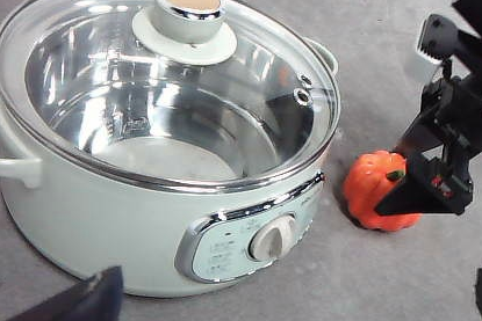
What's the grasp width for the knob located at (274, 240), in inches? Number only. 1.5
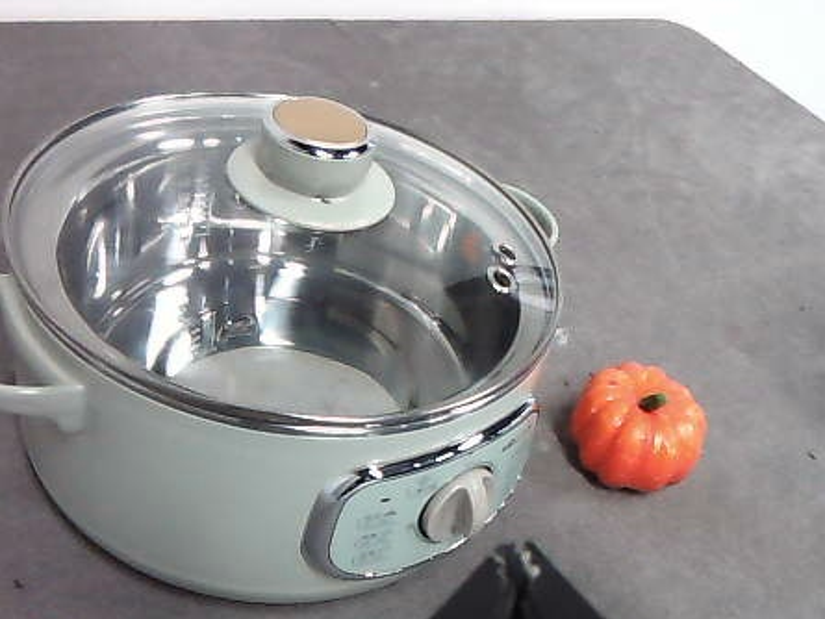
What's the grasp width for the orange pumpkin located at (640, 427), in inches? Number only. 3.1
